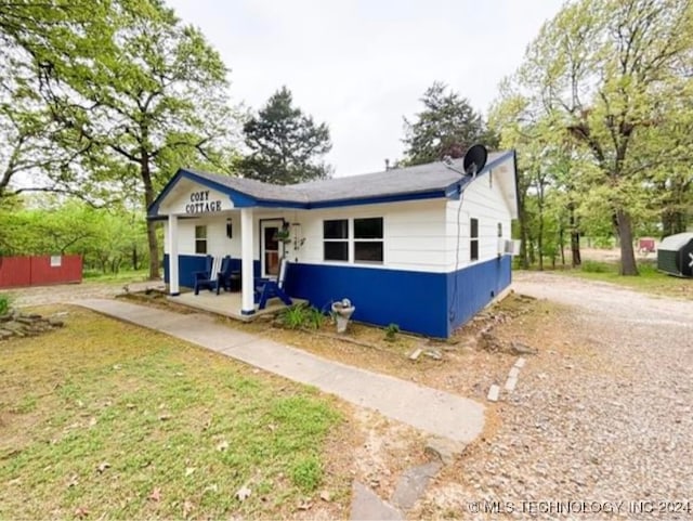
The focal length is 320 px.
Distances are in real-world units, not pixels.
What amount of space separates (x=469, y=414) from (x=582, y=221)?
19386mm

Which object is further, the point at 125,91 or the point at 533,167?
the point at 533,167

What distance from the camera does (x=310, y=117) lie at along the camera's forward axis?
24469 mm

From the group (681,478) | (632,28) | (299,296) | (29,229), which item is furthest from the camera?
(29,229)

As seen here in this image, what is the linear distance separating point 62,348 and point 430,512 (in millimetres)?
6248

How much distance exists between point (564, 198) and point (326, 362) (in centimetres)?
1680

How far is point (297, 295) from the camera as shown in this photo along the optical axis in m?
7.78

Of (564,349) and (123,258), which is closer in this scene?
(564,349)

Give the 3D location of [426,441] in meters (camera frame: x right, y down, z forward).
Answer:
(0.72, 1.63, 2.89)

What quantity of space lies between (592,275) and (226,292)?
1695 centimetres

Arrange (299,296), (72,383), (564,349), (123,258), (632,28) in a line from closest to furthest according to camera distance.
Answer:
(72,383)
(564,349)
(299,296)
(632,28)
(123,258)

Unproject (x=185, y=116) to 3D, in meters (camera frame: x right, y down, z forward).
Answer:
(-7.16, -6.41, 14.23)

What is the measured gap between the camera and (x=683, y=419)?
3.30 m

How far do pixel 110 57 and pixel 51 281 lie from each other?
11.4m

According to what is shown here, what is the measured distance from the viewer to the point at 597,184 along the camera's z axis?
14641 mm

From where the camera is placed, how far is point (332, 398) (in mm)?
3701

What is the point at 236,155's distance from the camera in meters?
16.5

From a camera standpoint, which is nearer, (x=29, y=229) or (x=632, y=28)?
(x=632, y=28)

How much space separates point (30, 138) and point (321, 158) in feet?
54.7

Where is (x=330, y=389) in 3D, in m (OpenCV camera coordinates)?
(-0.19, 1.58, 3.93)

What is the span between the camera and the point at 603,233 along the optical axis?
2220cm

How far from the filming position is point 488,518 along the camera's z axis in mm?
2117

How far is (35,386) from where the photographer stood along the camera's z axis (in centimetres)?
397
